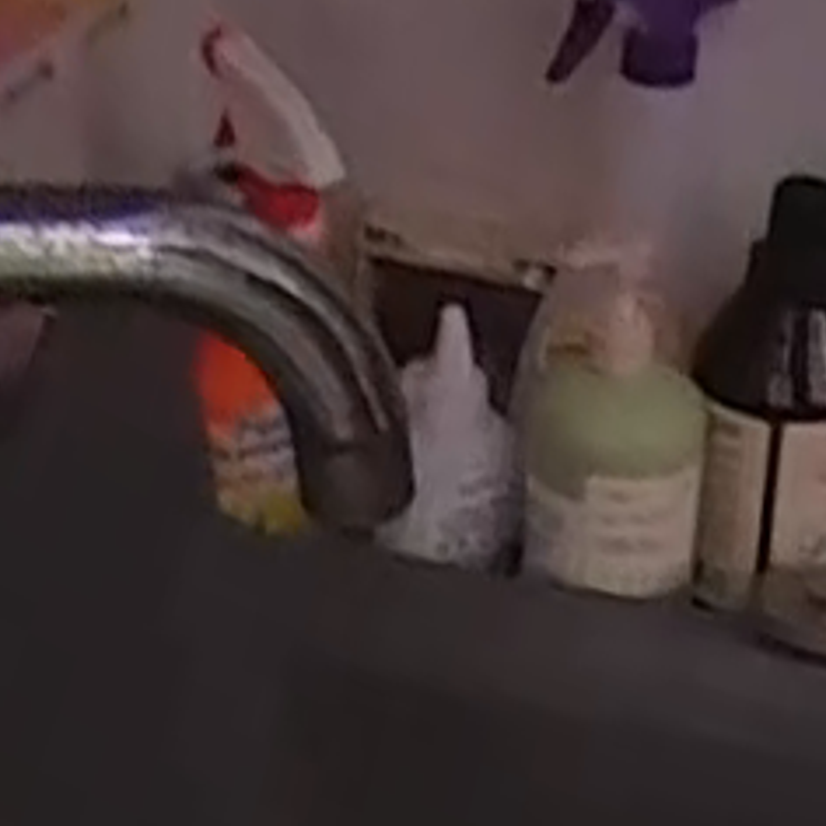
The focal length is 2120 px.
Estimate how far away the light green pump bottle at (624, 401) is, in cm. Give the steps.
Opposite edges: (617, 250), (593, 593)
Real size: about 14.7 cm
Apparent size = sqrt((617 - 593)^2 + (593 - 250)^2) = 344 px
Depth = focal length * real size / apparent size = 2120 * 14.7 / 344 = 90.6 cm
